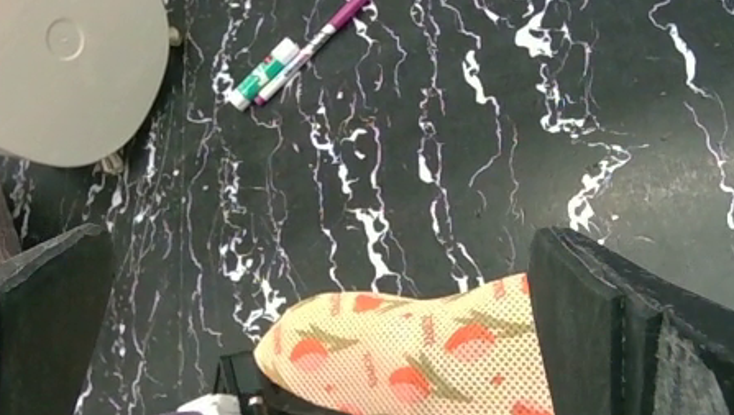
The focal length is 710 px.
Operator: Could you estimate how far pixel (703,186) is from the camera?
(1) 432mm (2) 234mm
Robot: (1)
Operator: How far back from the lens is pixel (69,36)?
(1) 635mm (2) 357mm (3) 1131mm
Robot: (1)
Operator: How far does pixel (541,176) lie from the point of view of this shot?
(1) 489mm (2) 953mm
Robot: (1)
